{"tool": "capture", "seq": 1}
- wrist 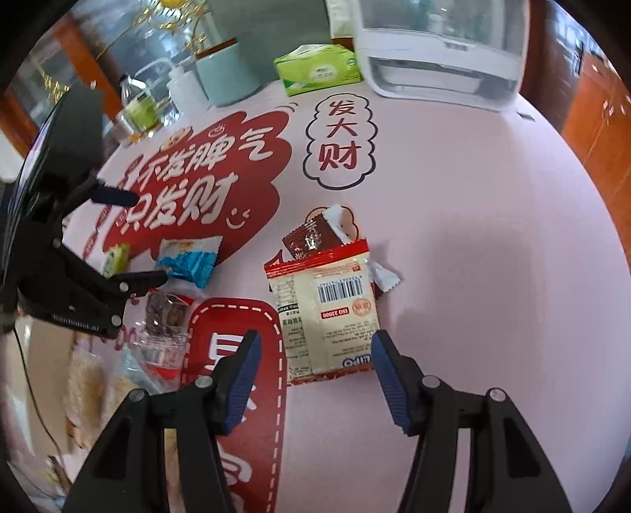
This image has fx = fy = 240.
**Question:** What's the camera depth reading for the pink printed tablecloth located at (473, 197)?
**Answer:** Looks like 0.181 meters.

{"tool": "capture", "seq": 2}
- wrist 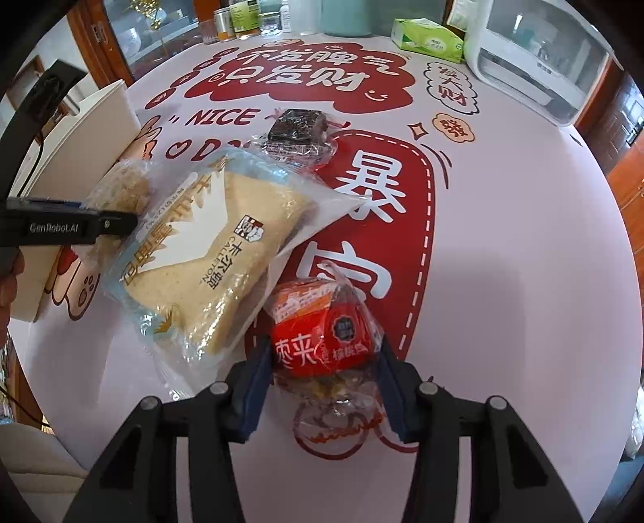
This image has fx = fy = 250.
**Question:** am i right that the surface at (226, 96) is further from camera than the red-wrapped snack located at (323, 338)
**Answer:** yes

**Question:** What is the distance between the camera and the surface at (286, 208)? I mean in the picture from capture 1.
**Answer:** 0.213 meters, roughly.

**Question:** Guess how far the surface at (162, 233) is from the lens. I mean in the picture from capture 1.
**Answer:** 0.241 meters from the camera.

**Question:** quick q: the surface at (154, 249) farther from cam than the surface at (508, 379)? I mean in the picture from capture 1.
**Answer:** yes

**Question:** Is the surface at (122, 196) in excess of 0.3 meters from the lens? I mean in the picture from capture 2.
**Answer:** no

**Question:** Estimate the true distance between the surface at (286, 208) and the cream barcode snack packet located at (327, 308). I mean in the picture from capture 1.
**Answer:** Somewhere around 0.113 meters.

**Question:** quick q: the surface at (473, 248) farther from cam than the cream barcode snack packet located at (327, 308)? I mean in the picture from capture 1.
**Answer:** yes

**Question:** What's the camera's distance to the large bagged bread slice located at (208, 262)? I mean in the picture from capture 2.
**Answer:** Estimated at 0.111 meters.

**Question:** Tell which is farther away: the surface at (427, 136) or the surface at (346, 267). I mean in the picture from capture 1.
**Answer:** The surface at (427, 136) is further away.

